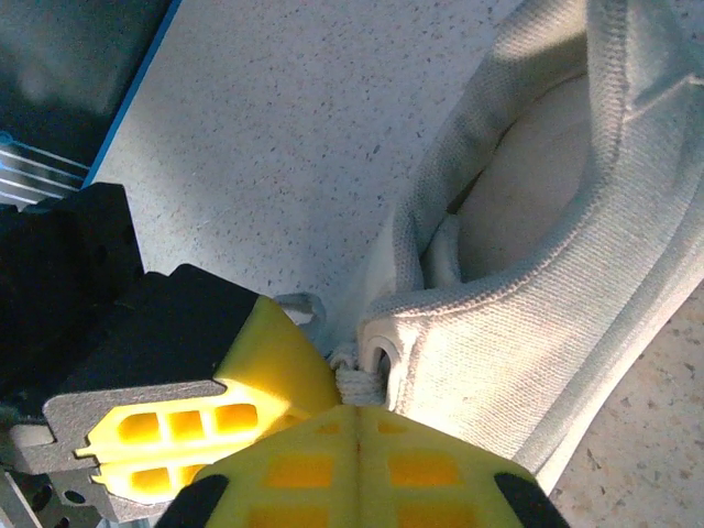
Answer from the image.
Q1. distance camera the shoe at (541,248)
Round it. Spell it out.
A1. four inches

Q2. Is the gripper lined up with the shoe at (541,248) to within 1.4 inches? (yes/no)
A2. no

